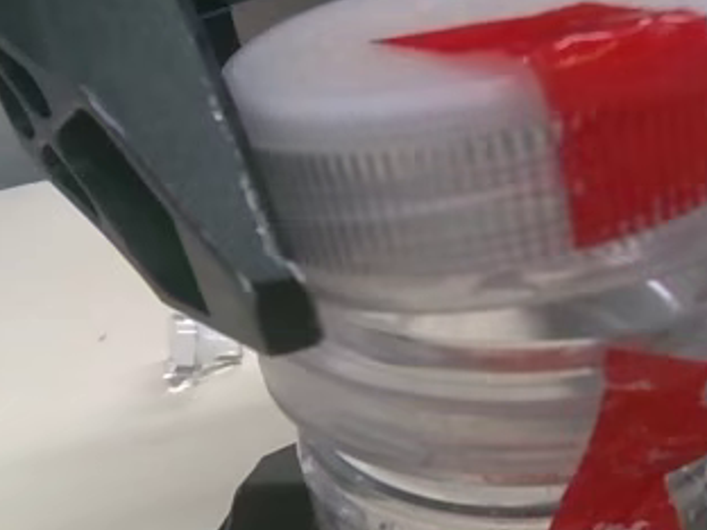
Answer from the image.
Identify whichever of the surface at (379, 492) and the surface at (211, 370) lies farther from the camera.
surface at (211, 370)
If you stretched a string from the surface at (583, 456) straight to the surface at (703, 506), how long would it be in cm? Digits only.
1.1
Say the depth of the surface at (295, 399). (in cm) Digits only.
6.1
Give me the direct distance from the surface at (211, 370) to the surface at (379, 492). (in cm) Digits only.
34.9
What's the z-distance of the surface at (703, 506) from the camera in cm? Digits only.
5.7
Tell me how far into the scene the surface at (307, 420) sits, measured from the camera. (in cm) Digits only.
6.0
